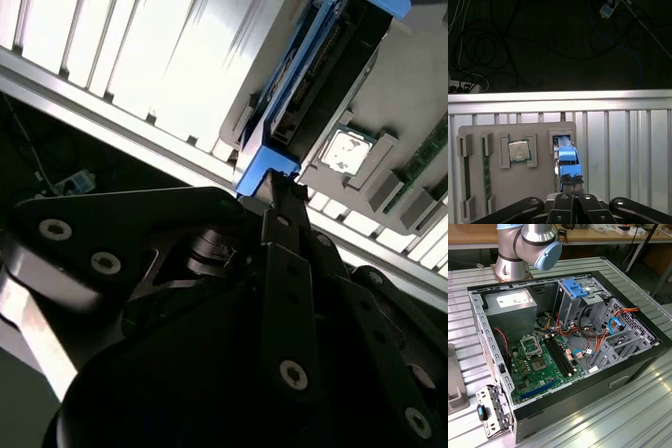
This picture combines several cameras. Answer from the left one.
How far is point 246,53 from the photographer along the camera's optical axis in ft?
0.950

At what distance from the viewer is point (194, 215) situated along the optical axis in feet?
0.344

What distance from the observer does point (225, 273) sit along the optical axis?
0.375 feet

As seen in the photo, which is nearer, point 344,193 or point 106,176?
point 344,193

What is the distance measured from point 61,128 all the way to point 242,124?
108.0 centimetres

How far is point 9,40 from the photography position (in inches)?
11.92

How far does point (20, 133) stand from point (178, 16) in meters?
1.143

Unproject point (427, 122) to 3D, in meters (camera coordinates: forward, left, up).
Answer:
(0.294, -0.168, 0.083)

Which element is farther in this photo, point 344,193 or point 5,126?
point 5,126

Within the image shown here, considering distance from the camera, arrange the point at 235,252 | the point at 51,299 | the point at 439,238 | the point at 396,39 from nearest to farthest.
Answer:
the point at 51,299 → the point at 235,252 → the point at 396,39 → the point at 439,238

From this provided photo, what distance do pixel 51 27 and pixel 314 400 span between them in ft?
1.096

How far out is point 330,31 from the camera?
0.144 meters

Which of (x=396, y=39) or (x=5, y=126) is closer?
(x=396, y=39)

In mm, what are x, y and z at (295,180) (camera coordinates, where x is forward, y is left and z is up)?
(168, -33, 20)

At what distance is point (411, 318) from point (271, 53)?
24.0 centimetres

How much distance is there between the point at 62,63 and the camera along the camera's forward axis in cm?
30.9

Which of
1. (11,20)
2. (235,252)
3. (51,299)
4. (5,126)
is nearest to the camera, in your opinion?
(51,299)

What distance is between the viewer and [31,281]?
7.4 centimetres

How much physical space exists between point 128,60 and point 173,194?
9.40 inches

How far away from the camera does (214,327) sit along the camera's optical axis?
0.252 ft

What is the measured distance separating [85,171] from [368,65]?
4.066 feet

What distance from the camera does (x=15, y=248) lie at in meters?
0.072

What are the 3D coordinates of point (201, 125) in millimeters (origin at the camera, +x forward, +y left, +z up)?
(322, 19, 86)
